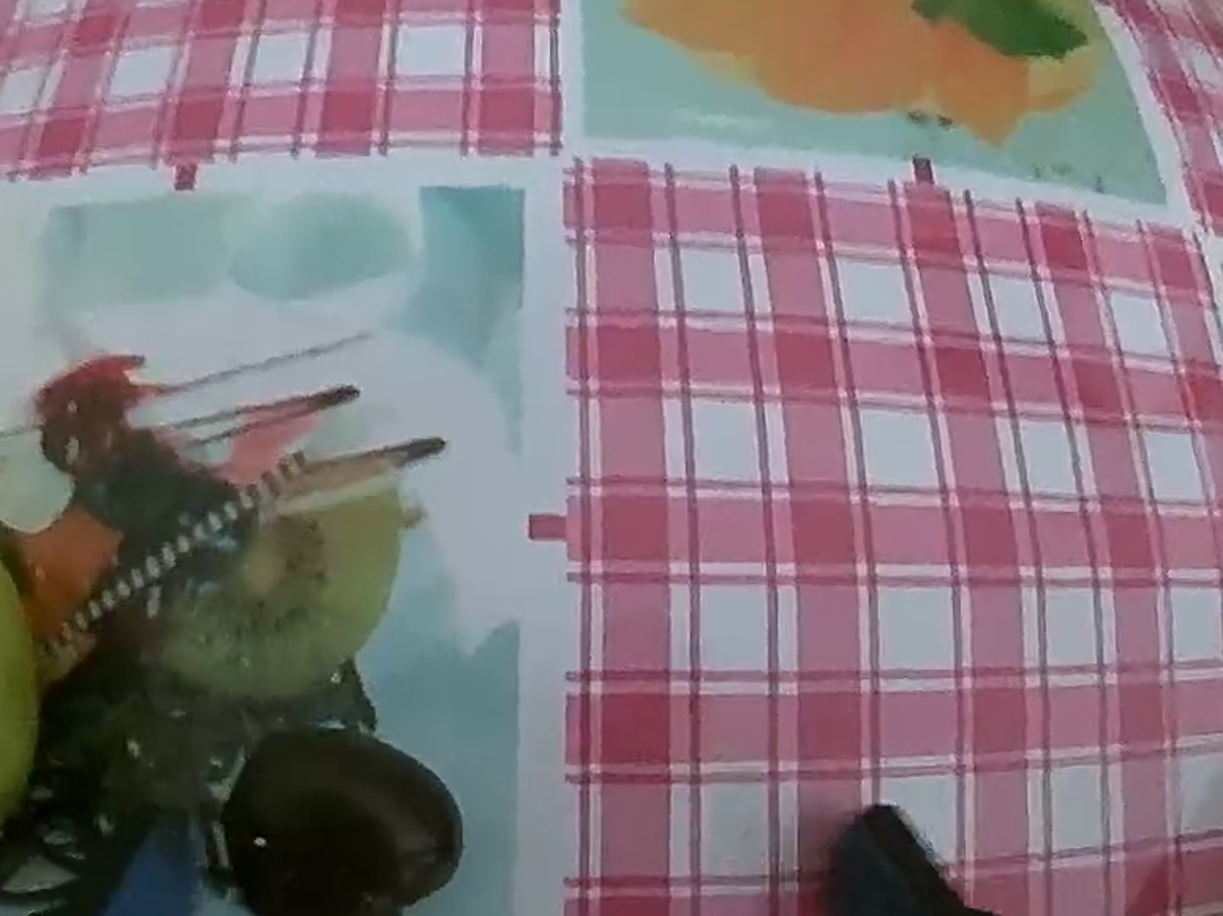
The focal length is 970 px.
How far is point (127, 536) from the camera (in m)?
0.128
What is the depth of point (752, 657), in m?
0.123
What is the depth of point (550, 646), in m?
0.123
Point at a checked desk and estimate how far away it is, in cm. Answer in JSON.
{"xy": [888, 487], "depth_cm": 12.8}
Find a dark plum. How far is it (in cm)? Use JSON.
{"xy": [342, 842], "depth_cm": 10.0}
